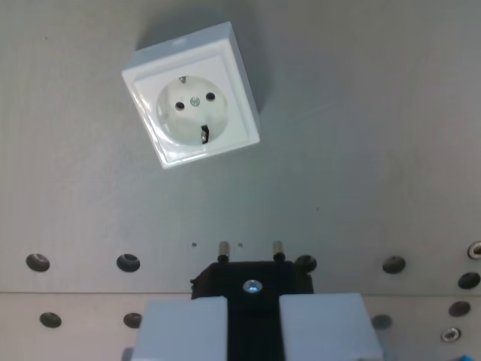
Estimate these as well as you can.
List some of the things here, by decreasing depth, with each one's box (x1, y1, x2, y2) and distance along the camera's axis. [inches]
metal screw: [440, 327, 461, 343]; 15.9 in
white power socket: [123, 23, 259, 168]; 10.3 in

